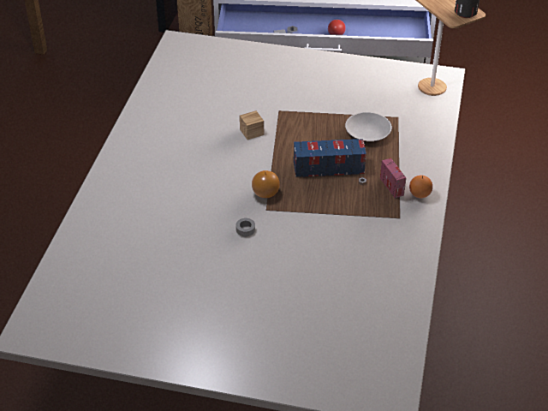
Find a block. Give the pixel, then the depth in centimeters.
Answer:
(252, 125), 288.9 centimeters

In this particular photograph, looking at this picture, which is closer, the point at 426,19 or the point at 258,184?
the point at 258,184

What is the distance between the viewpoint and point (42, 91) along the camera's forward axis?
409.8cm

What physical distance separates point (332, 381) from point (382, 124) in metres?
0.956

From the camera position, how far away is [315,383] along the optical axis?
2.277 meters

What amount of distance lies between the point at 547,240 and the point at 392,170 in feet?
3.338

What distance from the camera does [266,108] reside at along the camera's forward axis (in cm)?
303.2

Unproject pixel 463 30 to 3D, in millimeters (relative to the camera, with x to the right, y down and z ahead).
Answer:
(856, -790, 4449)

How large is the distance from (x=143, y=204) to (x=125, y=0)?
2.157 metres

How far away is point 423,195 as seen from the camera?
106.62 inches

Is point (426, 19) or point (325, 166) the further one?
point (426, 19)

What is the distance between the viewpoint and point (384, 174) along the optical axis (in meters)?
2.759

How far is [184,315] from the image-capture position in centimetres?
242.3

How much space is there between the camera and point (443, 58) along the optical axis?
14.064 ft

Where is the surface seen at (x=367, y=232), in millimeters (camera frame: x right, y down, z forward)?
(251, 72, 2639)

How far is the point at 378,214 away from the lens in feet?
8.816

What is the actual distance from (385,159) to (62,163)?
59.45 inches

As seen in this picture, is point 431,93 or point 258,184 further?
point 431,93

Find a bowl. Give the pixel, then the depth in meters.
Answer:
(368, 126), 2.961 meters
